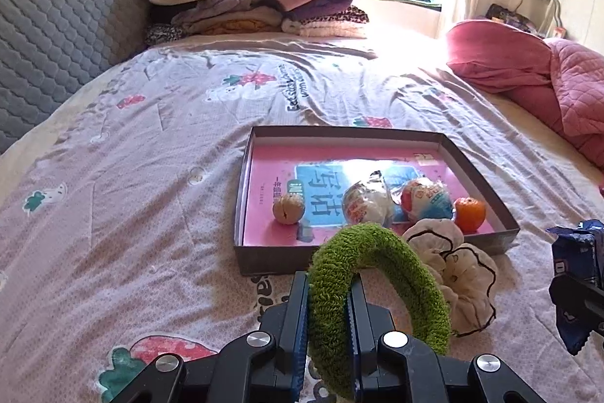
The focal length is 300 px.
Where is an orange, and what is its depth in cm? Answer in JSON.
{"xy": [470, 212], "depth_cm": 30.7}
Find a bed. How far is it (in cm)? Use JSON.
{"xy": [140, 172], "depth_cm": 33.8}
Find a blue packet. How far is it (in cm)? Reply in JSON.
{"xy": [581, 259], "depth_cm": 11.1}
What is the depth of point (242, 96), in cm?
53.4
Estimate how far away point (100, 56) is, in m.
0.681
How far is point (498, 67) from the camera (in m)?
0.762
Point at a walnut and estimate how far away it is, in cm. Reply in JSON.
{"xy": [289, 207], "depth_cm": 29.1}
